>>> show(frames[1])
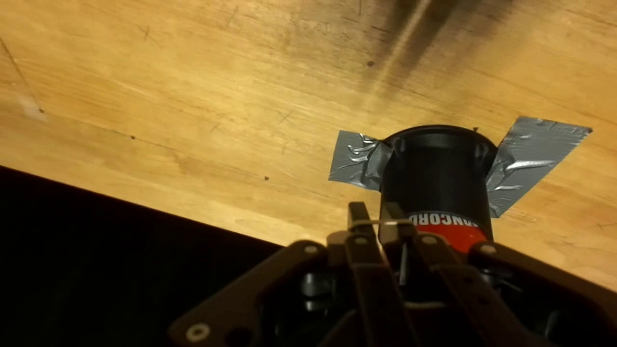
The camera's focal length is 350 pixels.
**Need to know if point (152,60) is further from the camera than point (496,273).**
yes

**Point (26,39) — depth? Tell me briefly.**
26.9cm or so.

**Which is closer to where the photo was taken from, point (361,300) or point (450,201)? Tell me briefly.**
Point (361,300) is in front.

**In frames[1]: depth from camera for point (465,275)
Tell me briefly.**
9.9cm or so.

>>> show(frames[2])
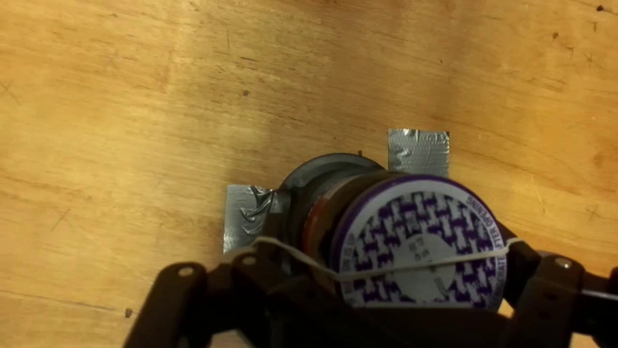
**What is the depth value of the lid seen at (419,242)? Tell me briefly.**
It's about 12.0cm away.

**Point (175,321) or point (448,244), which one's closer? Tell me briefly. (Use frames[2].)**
Point (175,321), I think.

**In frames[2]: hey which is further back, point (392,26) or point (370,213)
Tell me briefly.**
It would be point (392,26).

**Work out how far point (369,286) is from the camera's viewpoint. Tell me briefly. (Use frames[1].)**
The depth is 9.4cm.

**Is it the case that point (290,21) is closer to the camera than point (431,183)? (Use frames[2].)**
no

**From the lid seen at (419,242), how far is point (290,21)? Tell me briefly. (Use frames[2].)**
roughly 19.2cm

